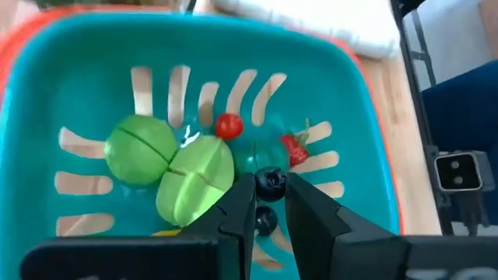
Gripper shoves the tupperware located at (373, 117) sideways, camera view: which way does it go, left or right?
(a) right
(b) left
(a)
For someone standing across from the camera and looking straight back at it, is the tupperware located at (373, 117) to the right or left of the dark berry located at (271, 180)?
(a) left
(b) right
(a)
